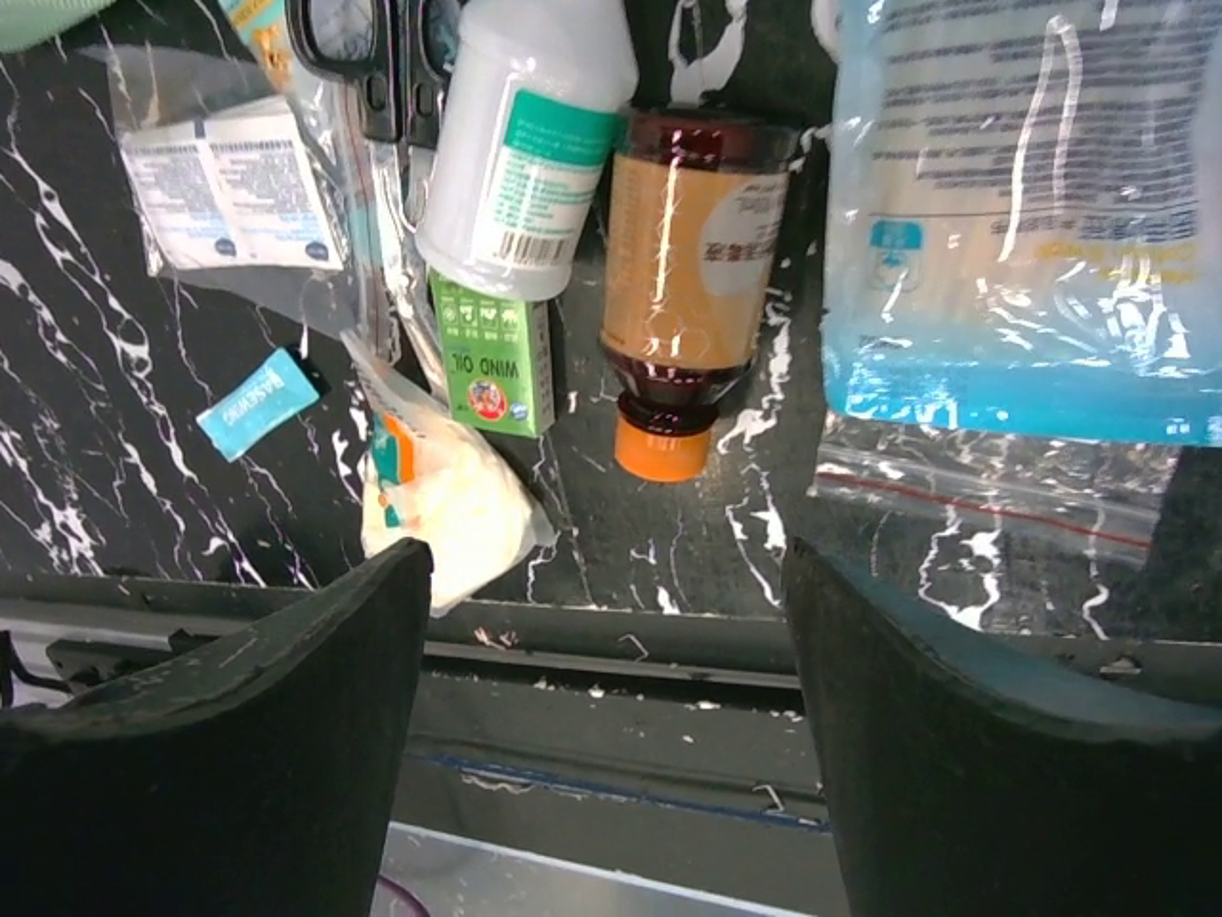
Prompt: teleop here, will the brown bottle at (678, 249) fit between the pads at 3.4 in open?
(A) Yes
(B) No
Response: (A) Yes

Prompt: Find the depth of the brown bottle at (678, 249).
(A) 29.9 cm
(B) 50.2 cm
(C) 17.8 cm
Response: (C) 17.8 cm

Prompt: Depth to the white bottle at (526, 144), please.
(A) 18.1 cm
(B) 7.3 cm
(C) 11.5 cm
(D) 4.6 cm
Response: (A) 18.1 cm

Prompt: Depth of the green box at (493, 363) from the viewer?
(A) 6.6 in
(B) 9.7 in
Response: (B) 9.7 in

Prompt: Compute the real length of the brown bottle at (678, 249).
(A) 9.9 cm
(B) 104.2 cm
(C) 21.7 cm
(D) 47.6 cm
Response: (A) 9.9 cm

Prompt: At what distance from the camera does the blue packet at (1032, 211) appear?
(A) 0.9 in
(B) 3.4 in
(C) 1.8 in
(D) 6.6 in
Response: (D) 6.6 in

